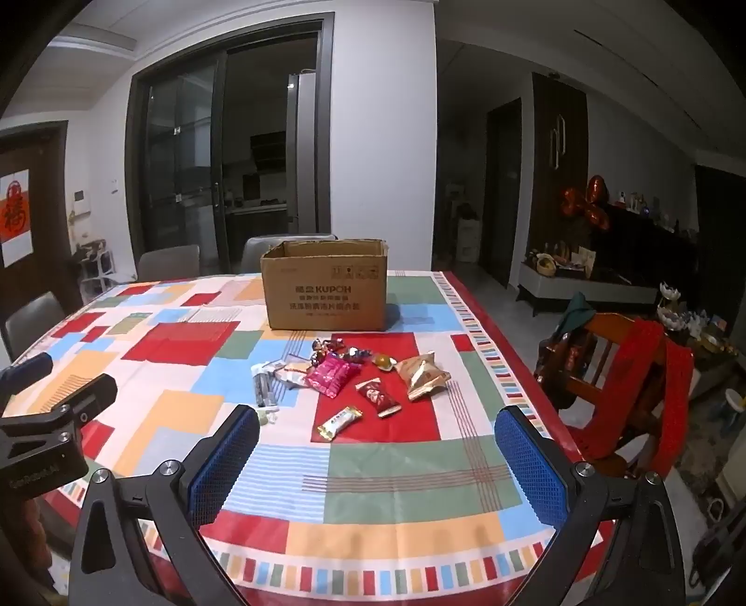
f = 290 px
When carrying the brown cardboard box at column 317, row 285 past obstacles, does the arm need more clearance than with the pink packet at column 332, row 373?
Answer:
yes
Scanned at equal distance, which of the brown cardboard box at column 317, row 285 or the pink packet at column 332, row 373 would fill more pixels of a time-of-flight sensor's image?
Answer:
the brown cardboard box
